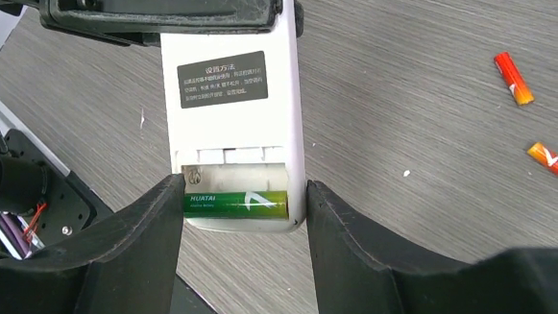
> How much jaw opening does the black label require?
1.6 centimetres.
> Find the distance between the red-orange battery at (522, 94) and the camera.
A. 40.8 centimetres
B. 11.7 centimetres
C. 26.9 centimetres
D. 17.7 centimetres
C. 26.9 centimetres
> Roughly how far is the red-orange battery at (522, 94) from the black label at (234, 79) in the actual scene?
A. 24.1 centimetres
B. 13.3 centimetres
A. 24.1 centimetres
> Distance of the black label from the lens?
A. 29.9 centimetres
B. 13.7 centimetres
B. 13.7 centimetres
